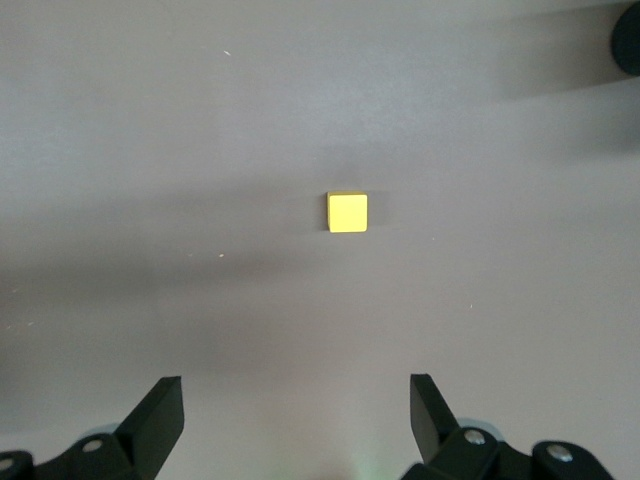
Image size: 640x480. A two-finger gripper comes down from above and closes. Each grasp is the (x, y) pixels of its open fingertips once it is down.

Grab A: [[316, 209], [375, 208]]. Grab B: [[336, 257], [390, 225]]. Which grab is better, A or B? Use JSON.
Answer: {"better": "A", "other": "misses"}

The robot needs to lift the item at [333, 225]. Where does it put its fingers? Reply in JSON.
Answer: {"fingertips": [[320, 210], [370, 209]]}

